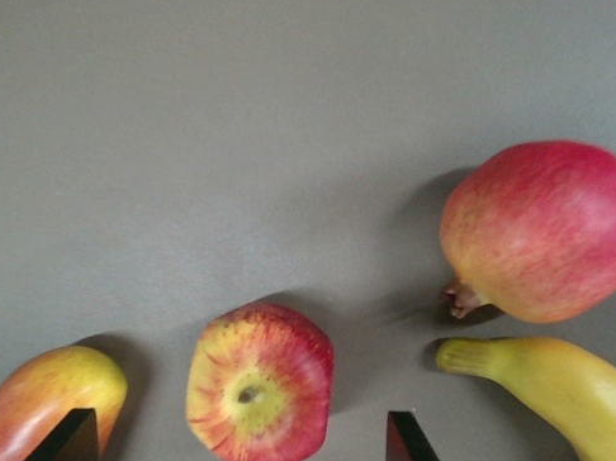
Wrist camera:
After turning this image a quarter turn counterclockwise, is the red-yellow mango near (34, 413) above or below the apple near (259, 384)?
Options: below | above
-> below
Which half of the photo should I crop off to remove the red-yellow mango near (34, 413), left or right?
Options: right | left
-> left
